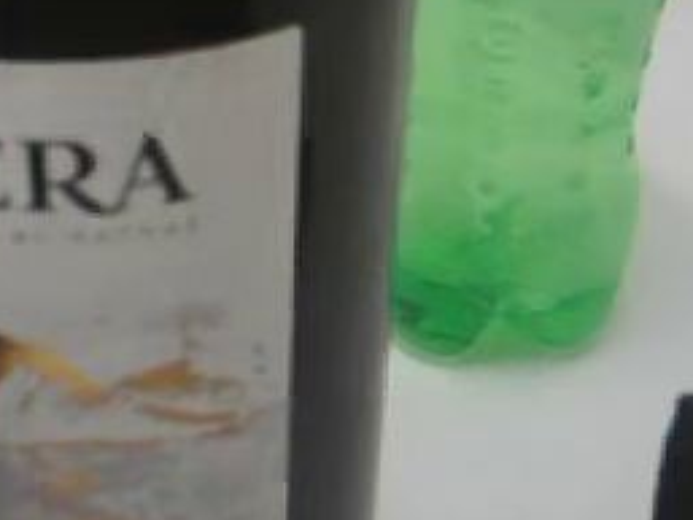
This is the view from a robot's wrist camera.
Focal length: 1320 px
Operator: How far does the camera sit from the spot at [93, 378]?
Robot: 115 millimetres
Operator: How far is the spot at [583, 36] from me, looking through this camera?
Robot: 230 millimetres
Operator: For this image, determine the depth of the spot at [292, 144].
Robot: 111 millimetres
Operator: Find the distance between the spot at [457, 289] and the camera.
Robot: 267 millimetres
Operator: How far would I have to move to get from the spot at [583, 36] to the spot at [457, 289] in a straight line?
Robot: 61 millimetres
